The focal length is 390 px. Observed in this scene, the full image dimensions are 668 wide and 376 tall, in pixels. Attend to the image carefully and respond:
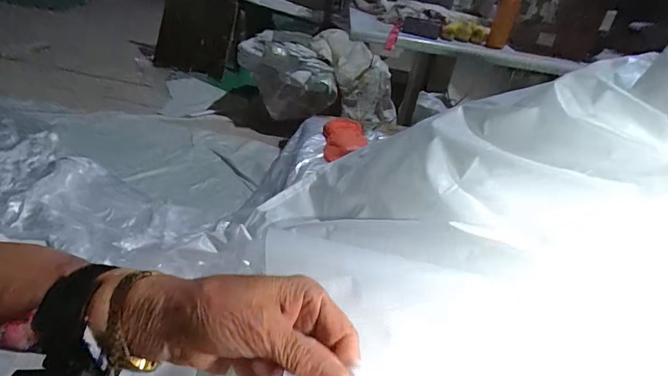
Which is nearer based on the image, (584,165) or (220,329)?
(220,329)

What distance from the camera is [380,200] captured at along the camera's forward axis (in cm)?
54.5

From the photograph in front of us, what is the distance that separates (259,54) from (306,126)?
86.7 cm

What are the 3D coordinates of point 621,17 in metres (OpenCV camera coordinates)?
(1.073, -0.637, 1.439)

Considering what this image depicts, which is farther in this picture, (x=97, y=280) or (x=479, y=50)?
(x=479, y=50)

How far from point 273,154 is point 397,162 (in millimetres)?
1274

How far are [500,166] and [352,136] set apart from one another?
0.637 meters

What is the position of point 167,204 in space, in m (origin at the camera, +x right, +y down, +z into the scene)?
(-0.584, 0.059, 1.351)

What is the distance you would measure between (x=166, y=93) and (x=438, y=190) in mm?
2174

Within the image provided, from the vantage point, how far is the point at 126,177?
147.4cm

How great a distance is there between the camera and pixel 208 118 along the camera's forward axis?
2.121 metres

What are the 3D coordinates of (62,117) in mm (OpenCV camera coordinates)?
(-1416, -368, 2009)

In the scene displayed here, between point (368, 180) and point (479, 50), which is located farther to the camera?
point (479, 50)

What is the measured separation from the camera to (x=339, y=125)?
1.113m

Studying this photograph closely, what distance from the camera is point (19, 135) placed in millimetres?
1691

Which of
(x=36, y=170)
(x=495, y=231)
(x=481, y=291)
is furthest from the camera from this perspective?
(x=36, y=170)

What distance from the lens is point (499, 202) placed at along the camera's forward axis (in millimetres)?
478

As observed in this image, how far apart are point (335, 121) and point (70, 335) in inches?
37.99

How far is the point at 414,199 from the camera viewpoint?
1.677ft

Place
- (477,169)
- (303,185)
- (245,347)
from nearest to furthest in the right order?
(245,347) → (477,169) → (303,185)

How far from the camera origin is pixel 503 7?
1.256 metres

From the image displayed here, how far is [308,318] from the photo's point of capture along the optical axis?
0.738 feet

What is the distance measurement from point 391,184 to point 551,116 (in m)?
0.209
